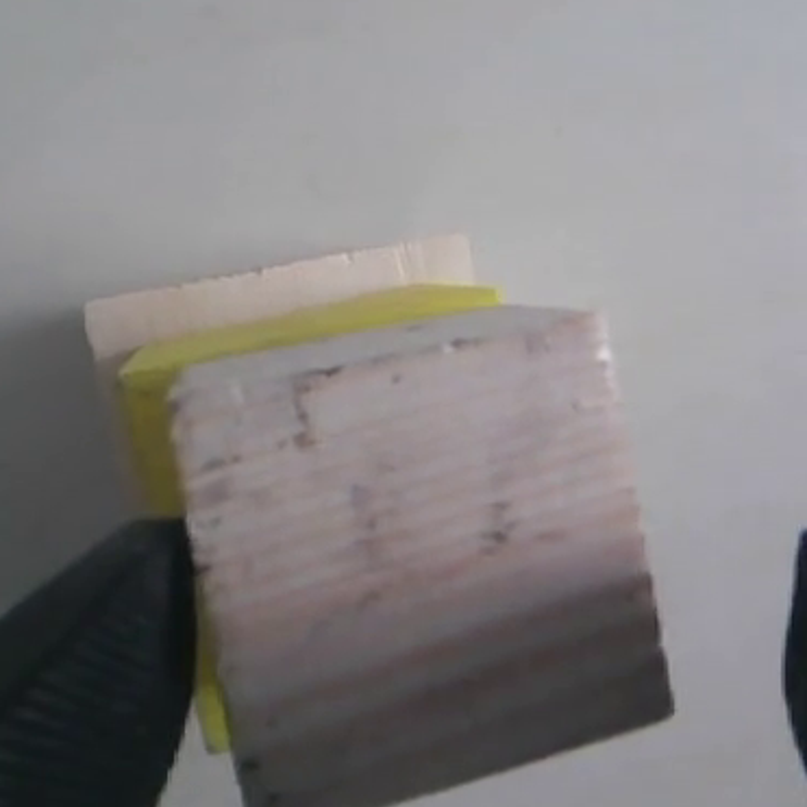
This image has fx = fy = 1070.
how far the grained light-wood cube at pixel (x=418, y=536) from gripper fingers 20 millimetres.
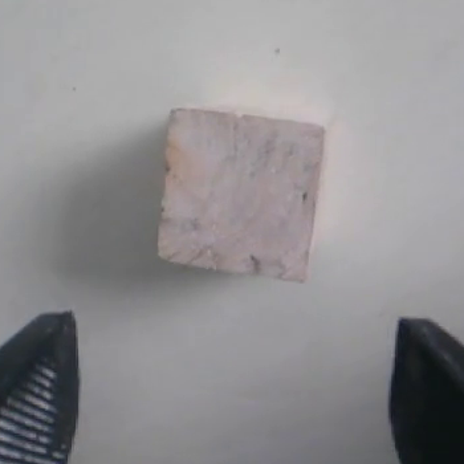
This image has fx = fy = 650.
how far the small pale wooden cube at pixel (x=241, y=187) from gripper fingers 48 millimetres.
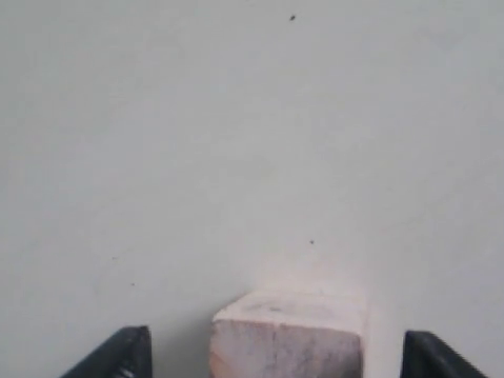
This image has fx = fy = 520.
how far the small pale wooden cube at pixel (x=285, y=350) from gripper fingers 6 millimetres.
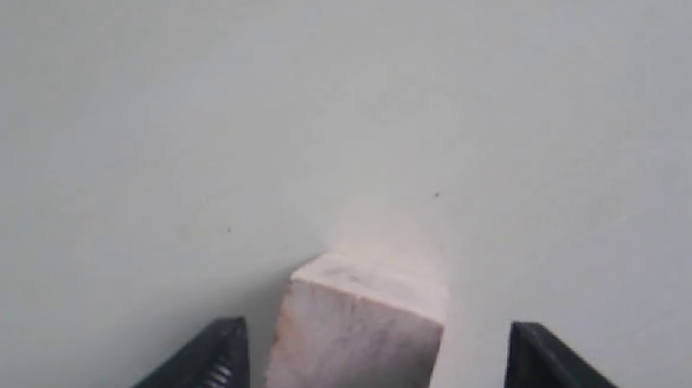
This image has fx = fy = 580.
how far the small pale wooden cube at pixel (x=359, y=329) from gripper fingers 13 millimetres.
